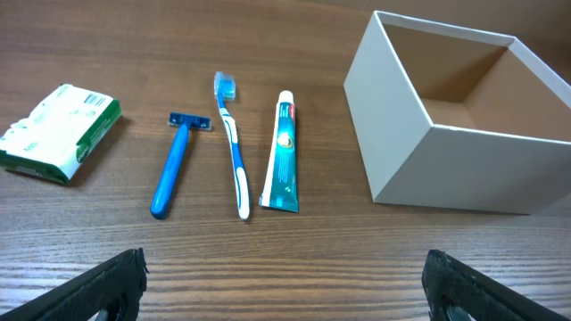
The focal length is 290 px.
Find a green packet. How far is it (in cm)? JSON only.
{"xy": [48, 143], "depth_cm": 22.6}
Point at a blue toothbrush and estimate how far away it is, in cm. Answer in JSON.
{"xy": [225, 85], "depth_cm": 33.4}
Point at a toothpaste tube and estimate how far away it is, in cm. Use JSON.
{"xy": [278, 197], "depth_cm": 25.5}
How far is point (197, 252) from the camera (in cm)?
22.0
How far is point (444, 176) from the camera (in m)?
0.26
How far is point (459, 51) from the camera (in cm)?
35.9
